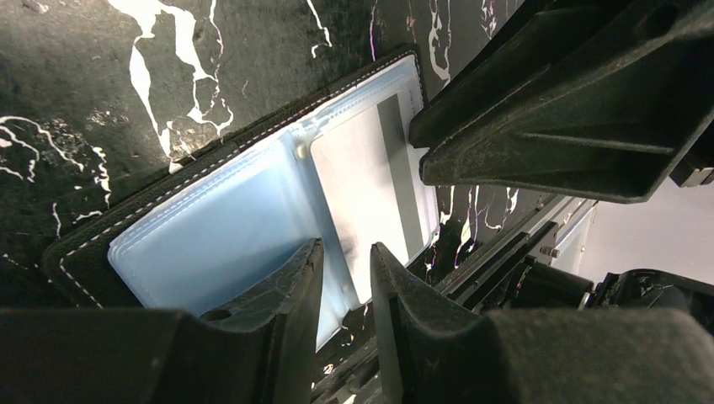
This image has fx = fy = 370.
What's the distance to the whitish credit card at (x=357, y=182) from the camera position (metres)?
0.151 m
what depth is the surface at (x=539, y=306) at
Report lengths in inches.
13.0 in
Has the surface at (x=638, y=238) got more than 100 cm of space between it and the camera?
nope
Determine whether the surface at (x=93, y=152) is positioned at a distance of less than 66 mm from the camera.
nope
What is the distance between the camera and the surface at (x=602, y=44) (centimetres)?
10.4 cm
